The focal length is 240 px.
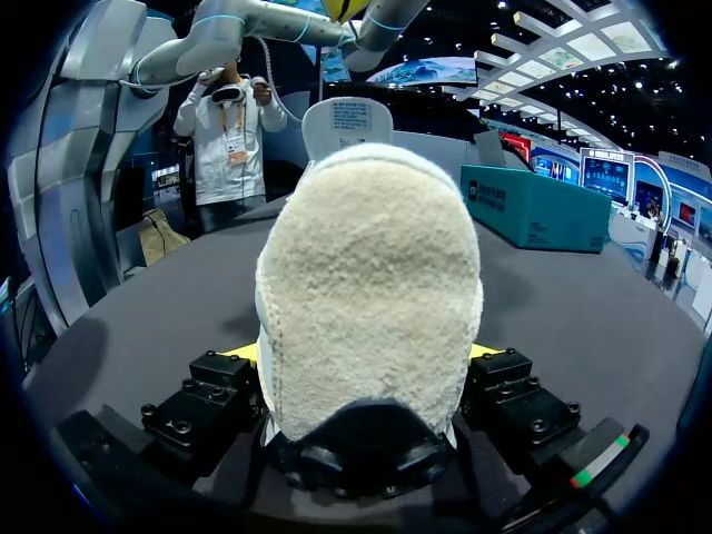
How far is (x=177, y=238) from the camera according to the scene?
133.5cm

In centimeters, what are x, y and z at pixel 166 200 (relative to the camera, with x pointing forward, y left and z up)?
(182.7, 208.0, 59.8)

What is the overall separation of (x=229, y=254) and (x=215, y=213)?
2.915 feet

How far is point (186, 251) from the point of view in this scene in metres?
0.317

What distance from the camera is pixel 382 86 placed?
2129 millimetres

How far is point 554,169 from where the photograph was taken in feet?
12.064

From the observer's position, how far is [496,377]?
6.4 centimetres

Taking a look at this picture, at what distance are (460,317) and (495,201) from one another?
1.609 feet

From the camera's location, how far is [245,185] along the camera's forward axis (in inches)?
40.43

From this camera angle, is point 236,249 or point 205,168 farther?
point 205,168

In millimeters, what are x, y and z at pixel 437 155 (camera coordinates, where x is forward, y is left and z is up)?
(2304, -833, 1105)

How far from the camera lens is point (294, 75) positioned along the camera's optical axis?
2.401 meters

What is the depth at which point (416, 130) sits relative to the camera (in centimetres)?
229.7

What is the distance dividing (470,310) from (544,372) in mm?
135

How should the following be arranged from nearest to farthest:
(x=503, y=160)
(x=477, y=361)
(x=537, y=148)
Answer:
(x=477, y=361) < (x=503, y=160) < (x=537, y=148)

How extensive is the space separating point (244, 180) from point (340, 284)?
1.178 m

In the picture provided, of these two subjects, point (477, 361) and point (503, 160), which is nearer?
point (477, 361)

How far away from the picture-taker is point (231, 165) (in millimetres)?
949

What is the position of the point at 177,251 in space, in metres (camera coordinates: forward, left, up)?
(0.319, 0.320, 0.008)

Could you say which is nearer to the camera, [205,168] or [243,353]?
[243,353]

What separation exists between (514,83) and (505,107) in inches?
26.14

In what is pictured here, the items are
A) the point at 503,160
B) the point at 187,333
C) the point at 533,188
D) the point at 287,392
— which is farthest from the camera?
the point at 503,160

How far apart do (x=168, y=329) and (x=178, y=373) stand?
0.060m
